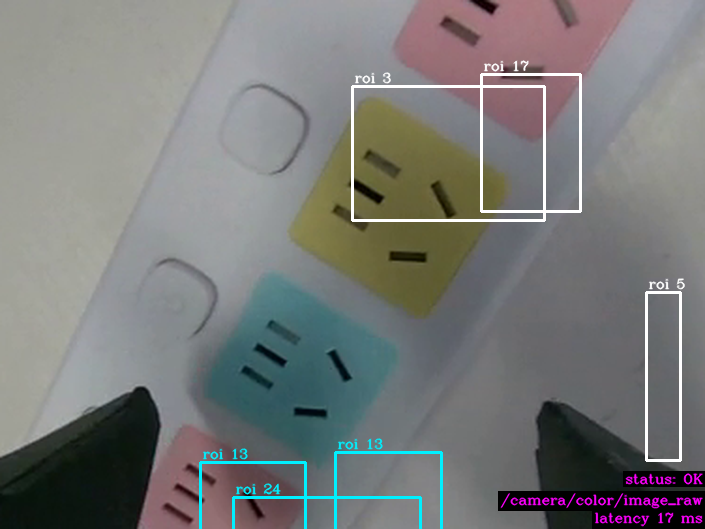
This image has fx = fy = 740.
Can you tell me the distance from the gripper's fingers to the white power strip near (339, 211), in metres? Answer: Approximately 0.04 m.
